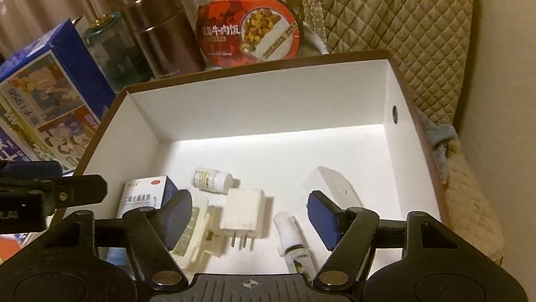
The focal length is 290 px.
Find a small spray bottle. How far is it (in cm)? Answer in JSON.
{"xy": [294, 249], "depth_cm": 25.7}
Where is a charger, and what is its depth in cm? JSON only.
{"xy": [245, 213], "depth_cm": 29.3}
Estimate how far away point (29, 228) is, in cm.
10.8
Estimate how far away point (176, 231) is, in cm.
10.6
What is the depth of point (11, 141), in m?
0.367
